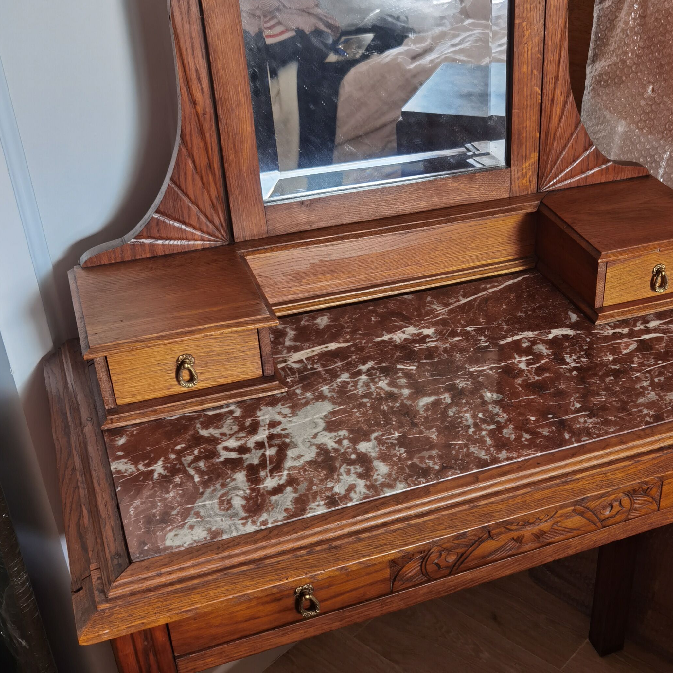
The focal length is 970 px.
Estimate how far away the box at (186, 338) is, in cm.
101.4
